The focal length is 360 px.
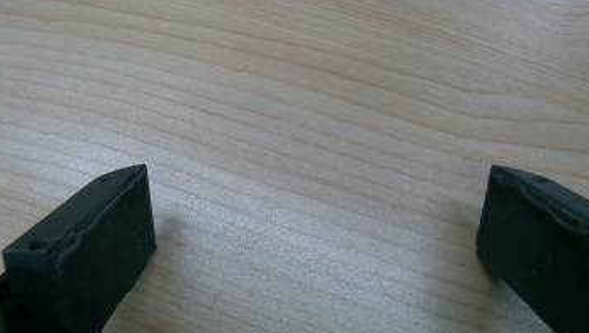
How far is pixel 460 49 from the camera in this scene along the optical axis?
13.1cm

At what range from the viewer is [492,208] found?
0.084 m

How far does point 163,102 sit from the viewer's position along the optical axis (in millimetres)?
117

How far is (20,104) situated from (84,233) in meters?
0.084

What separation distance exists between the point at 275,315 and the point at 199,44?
0.094 metres

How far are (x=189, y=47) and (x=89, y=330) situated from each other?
9.7cm

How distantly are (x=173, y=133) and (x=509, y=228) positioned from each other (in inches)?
3.68

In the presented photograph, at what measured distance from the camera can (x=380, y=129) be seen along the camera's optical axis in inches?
4.53

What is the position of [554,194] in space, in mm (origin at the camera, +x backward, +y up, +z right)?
(-73, -6, 51)

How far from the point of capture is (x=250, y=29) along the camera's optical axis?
0.435ft

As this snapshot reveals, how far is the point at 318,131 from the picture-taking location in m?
0.114

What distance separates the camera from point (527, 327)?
3.60 inches

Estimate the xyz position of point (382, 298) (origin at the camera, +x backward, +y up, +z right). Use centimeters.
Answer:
(-9.3, -3.3, 2.2)

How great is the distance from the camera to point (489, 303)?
94 millimetres

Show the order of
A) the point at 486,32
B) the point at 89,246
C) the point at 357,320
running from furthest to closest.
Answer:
the point at 486,32
the point at 357,320
the point at 89,246

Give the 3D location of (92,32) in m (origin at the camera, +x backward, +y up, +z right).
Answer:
(-0.130, 0.050, -0.075)

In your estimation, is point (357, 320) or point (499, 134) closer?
point (357, 320)

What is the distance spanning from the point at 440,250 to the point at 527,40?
0.089m

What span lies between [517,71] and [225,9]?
10.8 centimetres

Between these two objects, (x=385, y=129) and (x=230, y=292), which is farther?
(x=385, y=129)

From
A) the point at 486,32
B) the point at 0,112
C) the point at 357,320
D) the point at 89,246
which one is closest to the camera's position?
the point at 89,246

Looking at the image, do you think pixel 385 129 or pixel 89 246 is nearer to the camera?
pixel 89 246

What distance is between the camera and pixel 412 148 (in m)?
0.112
